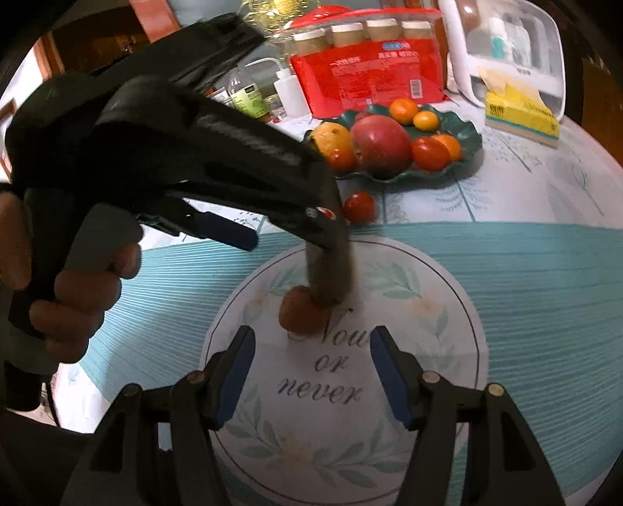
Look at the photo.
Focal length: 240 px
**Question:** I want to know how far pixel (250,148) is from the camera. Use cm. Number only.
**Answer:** 6.3

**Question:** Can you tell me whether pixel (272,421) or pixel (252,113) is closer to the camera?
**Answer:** pixel (272,421)

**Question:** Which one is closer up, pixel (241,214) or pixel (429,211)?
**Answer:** pixel (429,211)

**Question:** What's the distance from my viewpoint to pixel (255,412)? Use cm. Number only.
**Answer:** 13.1

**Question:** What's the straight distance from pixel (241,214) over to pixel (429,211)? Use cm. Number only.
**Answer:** 20.7

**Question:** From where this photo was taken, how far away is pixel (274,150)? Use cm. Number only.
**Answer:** 6.7

